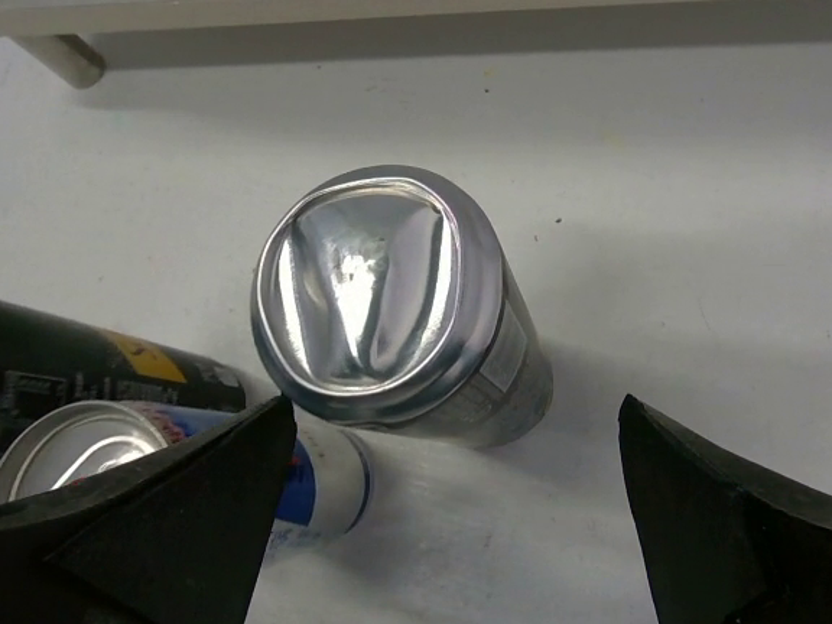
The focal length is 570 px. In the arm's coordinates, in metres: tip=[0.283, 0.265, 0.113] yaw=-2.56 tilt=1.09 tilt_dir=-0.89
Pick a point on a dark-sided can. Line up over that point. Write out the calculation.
Dark-sided can: pixel (59, 361)
Where the gripper would land: (454, 414)
Error right in the picture ≈ -0.118 m
Error up in the picture ≈ 0.015 m
Picture right, in the arm's axes = (cos(yaw), sin(yaw)) = (cos(-2.56), sin(-2.56)) = (-0.836, -0.549)
Picture up, in the arm's axes = (-sin(yaw), cos(yaw)) = (0.549, -0.836)
Move = error right × picture right + error up × picture up = -0.118 × (-0.836, -0.549) + 0.015 × (0.549, -0.836) = (0.107, 0.052) m
Goal = tip + move = (0.283, 0.265) + (0.107, 0.052) = (0.390, 0.317) m
Distance to move = √(0.107² + 0.052²) = 0.119 m
Lined up before the move (within 0.02 m)? 0.119 ≥ 0.02, so no
